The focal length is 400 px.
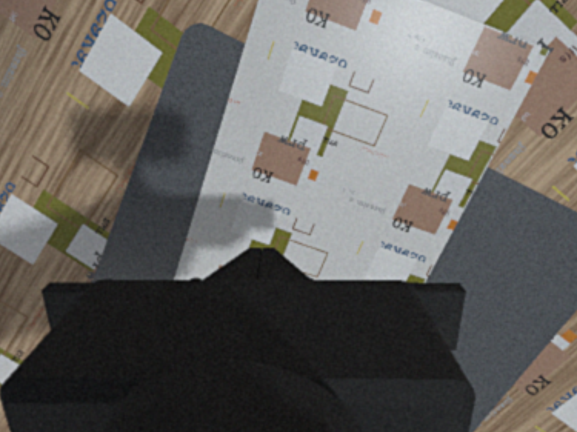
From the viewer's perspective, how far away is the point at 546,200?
325 mm

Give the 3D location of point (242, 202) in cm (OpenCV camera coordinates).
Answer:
(-3.9, -1.2, 33.1)

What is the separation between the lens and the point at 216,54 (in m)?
0.292

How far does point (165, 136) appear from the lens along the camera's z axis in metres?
0.313

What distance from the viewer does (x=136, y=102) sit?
1.001 feet

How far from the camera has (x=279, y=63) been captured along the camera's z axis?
0.293 m

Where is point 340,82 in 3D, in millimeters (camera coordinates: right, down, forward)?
(39, -102, 297)

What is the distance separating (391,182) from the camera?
0.322 meters

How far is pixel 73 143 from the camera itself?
317 millimetres

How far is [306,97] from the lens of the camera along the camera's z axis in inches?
11.84

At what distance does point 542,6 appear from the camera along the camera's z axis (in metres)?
0.277

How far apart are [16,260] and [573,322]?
50.6 centimetres

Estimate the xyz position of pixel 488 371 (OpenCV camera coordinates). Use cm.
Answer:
(18.9, 14.6, 38.3)
